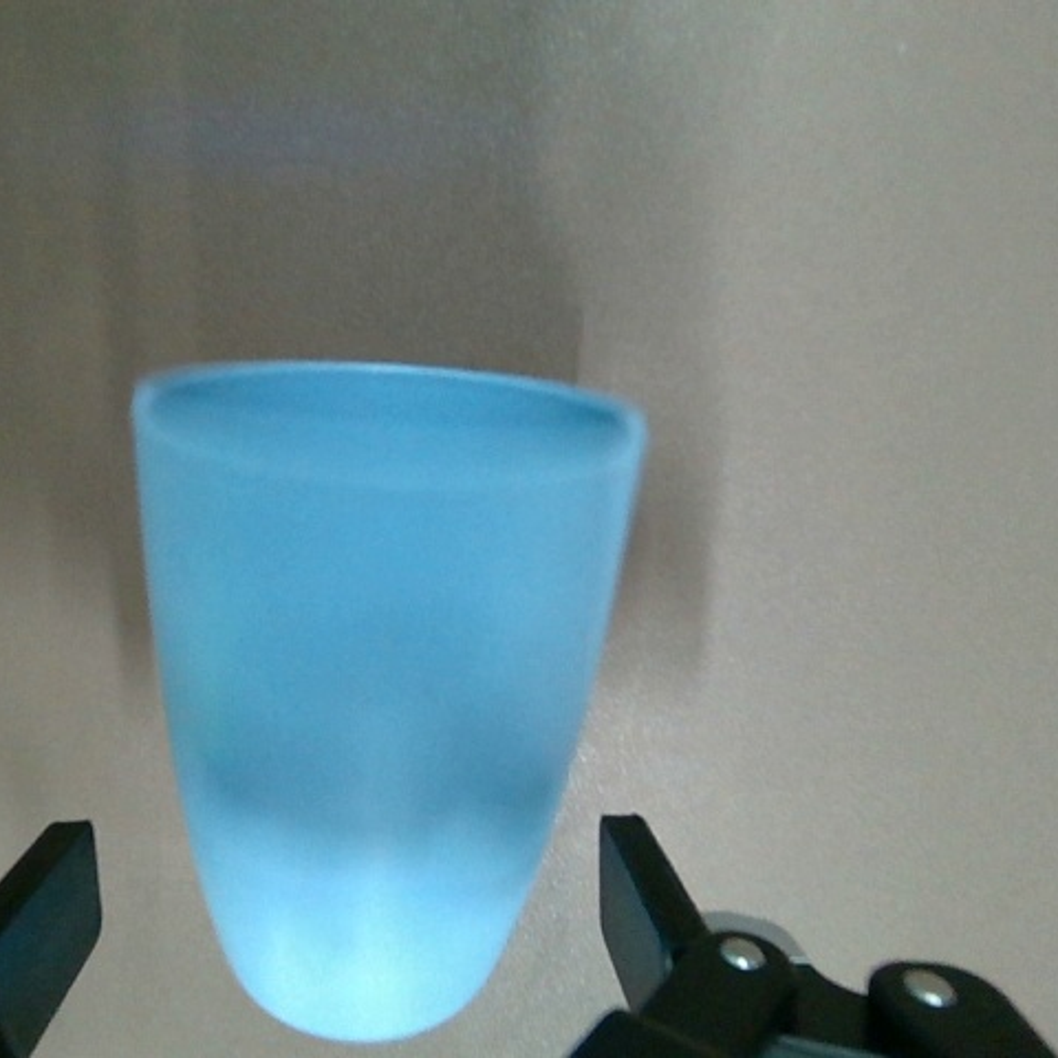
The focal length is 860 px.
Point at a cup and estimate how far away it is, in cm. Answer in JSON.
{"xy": [384, 545], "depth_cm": 10.1}
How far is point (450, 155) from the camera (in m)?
0.159
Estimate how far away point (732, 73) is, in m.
0.151
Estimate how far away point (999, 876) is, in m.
0.179
